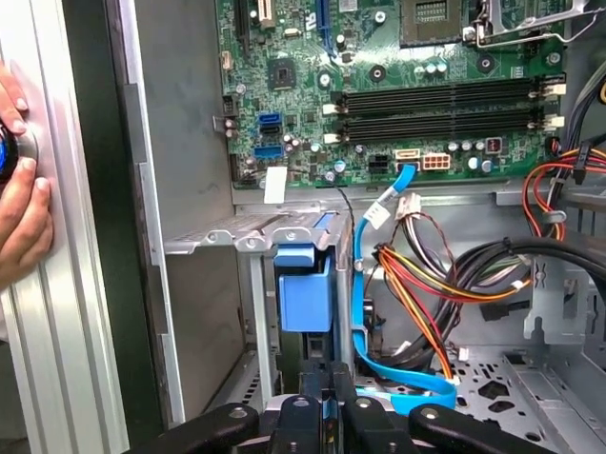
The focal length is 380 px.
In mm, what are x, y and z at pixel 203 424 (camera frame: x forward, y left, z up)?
(96, 26, -51)

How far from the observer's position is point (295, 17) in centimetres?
28.2

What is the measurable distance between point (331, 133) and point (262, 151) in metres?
0.059

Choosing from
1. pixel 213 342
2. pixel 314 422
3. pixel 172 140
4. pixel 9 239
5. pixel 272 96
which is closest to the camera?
pixel 314 422

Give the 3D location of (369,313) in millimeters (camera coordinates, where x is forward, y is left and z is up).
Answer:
(281, -49, -65)

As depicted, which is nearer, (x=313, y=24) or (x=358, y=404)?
(x=358, y=404)

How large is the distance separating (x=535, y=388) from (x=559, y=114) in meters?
0.195

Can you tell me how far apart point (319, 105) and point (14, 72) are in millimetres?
286

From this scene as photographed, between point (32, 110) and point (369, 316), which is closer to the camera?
point (369, 316)

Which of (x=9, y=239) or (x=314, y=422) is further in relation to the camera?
(x=9, y=239)

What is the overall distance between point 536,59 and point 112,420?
500 millimetres

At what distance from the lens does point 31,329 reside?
38.7 cm

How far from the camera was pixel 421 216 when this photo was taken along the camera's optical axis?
296 mm

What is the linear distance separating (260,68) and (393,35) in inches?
3.97

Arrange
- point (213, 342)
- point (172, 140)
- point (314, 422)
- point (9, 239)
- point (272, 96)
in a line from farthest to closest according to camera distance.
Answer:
point (9, 239) > point (272, 96) > point (213, 342) > point (172, 140) > point (314, 422)

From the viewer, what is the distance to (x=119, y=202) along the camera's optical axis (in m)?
0.156

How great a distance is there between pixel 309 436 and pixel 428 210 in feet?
0.775

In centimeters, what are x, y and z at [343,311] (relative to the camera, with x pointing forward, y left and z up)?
(17.5, -1.9, -3.9)

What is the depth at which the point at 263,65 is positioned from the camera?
291 millimetres

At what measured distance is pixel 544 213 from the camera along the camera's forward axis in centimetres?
25.5

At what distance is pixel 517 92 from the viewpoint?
25.9 cm

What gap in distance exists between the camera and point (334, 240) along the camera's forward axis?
0.593 feet

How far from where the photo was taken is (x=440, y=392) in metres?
0.192
